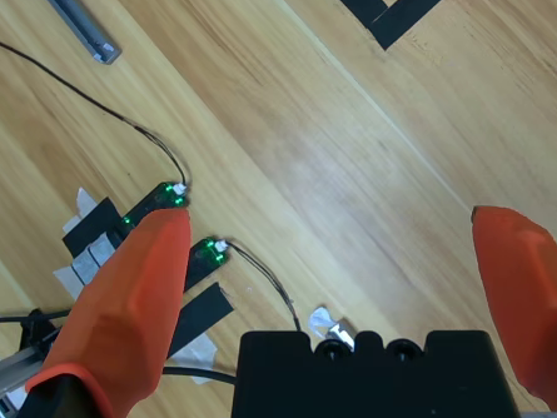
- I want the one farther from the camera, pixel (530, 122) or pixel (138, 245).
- pixel (530, 122)
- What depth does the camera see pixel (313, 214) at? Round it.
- 14in
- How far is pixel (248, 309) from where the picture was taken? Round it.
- 14in
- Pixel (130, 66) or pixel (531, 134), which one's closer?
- pixel (531, 134)
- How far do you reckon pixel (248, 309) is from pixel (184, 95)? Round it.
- 7in
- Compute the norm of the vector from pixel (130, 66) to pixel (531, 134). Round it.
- 11in
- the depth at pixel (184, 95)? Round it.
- 14in
